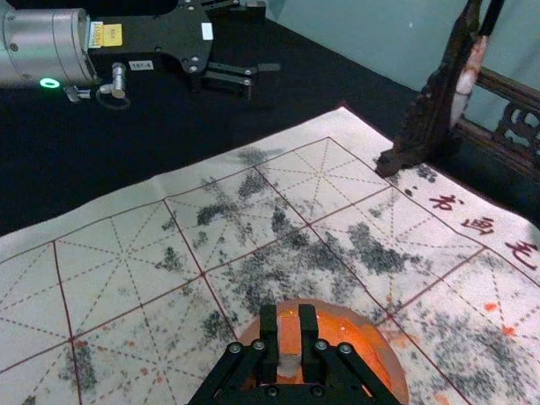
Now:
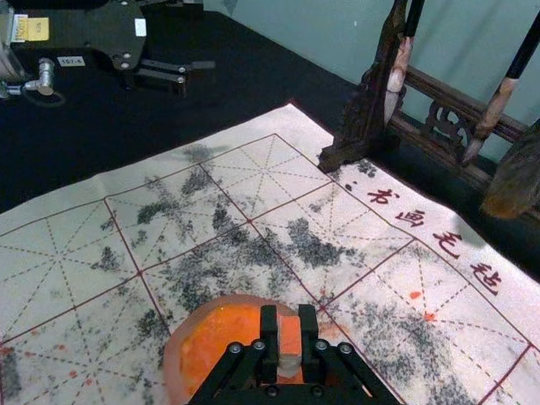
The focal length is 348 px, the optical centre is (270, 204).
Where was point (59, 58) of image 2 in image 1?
[130, 62]
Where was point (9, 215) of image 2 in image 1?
[76, 213]
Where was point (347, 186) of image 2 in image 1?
[407, 191]
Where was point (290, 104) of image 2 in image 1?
[342, 107]
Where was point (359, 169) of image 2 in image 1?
[419, 174]
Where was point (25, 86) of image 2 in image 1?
[100, 90]
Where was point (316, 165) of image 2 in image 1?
[373, 170]
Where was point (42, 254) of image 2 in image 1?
[108, 252]
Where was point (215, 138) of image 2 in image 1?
[268, 141]
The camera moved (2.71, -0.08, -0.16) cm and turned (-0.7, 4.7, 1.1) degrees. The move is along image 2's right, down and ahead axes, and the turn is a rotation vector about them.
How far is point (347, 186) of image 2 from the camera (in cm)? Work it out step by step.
Same point in image 1: (407, 191)
Lens distortion: small
With the camera's turn undone = (407, 191) rotated by (0.7, -4.7, -1.1) degrees = (375, 185)
Disparity in x = 375 - 347 = 28 px
Pixels from centre = 375 - 270 = 105 px
Depth = (focal length * move right - pixels from centre * move ahead) / disparity = (348 * 2.71 - 105 * (-0.16)) / 28 = (943.08 - (-16.8)) / 28 = 959.88 / 28 = 34.3 cm
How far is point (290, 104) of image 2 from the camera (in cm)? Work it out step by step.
Same point in image 1: (342, 107)
Lens distortion: small
With the camera's turn undone = (342, 107) rotated by (0.7, -4.7, -1.1) degrees = (311, 103)
Disparity in x = 311 - 290 = 21 px
Pixels from centre = 311 - 270 = 41 px
Depth = (focal length * move right - pixels from centre * move ahead) / disparity = (348 * 2.71 - 41 * (-0.16)) / 21 = (943.08 - (-6.56)) / 21 = 949.64 / 21 = 45.2 cm
